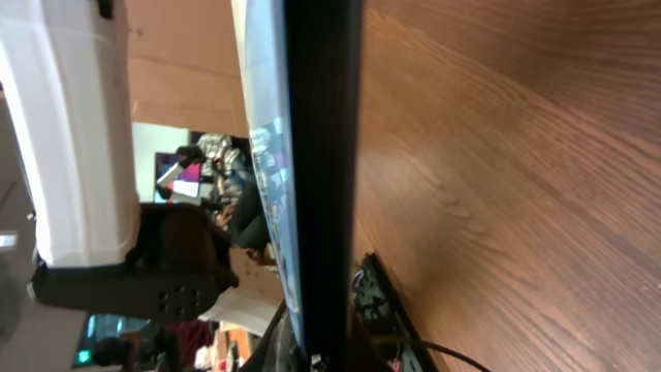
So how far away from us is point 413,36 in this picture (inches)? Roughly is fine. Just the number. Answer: 22
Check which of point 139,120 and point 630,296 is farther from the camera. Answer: point 139,120
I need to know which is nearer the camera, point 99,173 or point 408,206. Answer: point 99,173
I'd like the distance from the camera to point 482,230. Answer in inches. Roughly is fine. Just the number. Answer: 16
